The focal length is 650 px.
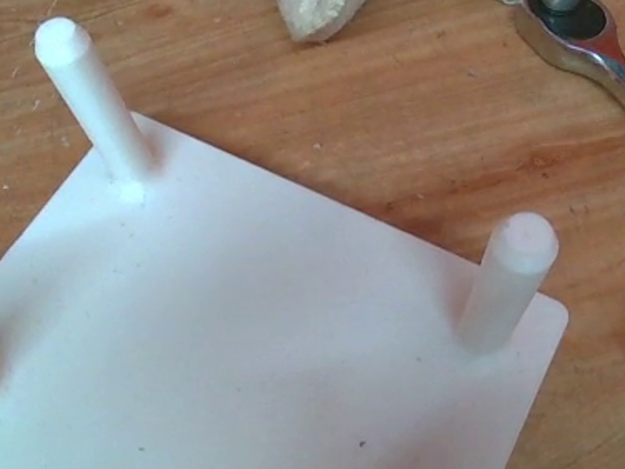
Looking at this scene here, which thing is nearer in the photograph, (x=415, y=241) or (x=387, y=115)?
(x=415, y=241)

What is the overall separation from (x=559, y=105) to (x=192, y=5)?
0.486 ft

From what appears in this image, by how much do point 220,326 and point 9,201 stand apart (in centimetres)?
9.8

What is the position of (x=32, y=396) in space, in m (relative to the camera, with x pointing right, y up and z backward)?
(-0.078, -0.045, -0.180)

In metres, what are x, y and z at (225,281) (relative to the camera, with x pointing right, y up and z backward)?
(-0.025, -0.014, -0.193)

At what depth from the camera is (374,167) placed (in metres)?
0.225

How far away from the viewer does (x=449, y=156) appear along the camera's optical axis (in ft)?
0.739

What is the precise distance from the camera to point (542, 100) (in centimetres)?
23.4

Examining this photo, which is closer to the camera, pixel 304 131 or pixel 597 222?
pixel 597 222

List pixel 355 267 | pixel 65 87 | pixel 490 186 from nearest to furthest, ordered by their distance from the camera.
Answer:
pixel 65 87, pixel 355 267, pixel 490 186

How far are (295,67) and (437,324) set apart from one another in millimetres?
119

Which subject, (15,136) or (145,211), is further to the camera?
(15,136)

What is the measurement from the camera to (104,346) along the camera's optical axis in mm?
186

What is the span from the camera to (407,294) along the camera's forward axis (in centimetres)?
18.5

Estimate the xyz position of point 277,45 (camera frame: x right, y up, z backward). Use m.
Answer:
(-0.013, 0.072, -0.255)

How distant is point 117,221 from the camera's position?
20.6cm

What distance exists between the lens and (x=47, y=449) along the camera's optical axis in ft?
0.567

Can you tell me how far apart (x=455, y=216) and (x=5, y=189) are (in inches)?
6.16

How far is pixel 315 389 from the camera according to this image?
174mm

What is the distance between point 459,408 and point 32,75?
201 mm

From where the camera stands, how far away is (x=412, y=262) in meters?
0.190

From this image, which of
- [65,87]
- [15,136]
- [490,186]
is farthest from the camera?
[15,136]

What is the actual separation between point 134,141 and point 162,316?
53 millimetres
